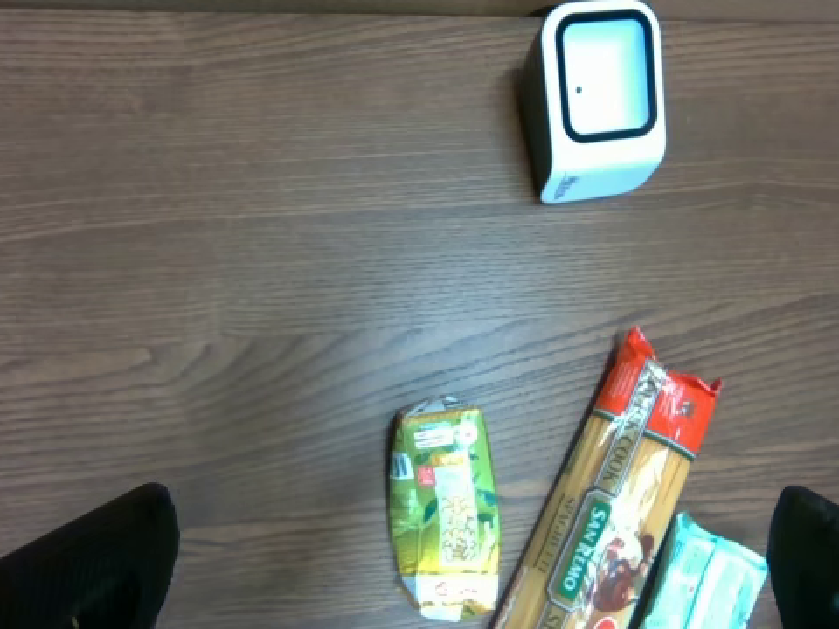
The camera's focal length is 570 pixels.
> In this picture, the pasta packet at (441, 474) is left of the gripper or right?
left
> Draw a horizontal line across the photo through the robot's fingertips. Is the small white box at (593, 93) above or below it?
above
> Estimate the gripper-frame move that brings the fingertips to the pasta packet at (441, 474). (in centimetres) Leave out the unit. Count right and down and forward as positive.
-1.6, 18.5, 21.9
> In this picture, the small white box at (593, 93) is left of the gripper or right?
right
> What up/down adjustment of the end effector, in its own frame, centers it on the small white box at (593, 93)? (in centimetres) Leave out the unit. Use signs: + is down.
-3.9
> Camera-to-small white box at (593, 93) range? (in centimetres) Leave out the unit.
39.2
